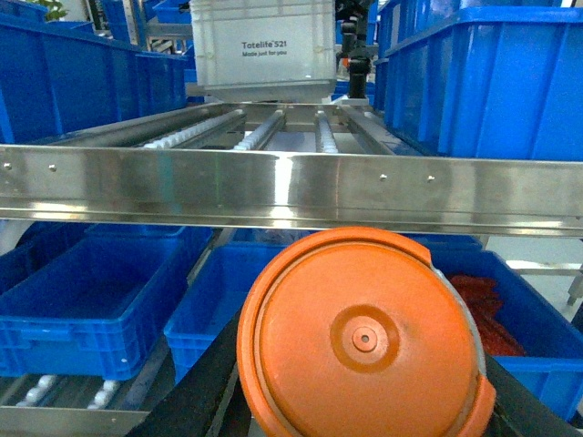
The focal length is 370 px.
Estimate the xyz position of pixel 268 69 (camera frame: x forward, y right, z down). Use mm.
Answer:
(1003, -82, -432)

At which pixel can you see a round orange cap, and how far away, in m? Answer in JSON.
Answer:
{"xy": [364, 340], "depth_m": 0.066}

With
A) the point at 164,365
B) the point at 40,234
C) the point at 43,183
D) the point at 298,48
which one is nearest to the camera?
the point at 43,183

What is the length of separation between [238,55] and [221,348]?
1.06 metres

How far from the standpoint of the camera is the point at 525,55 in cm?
38.7

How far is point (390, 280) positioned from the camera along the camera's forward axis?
68mm

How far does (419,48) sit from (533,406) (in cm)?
61.0

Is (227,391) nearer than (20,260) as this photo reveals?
Yes

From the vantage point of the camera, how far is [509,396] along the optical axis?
2.48 inches

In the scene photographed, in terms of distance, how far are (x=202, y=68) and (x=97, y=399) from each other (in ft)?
2.79

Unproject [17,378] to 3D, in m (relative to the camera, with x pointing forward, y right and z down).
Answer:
(0.825, -0.633, 0.343)

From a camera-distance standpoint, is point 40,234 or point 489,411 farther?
point 40,234

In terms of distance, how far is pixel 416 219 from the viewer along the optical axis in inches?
18.04

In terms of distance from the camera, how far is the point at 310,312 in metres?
0.07

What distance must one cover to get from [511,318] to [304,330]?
107.3 cm

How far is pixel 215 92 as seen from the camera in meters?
1.04

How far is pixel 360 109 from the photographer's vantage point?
4.338ft

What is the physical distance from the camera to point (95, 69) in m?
0.67
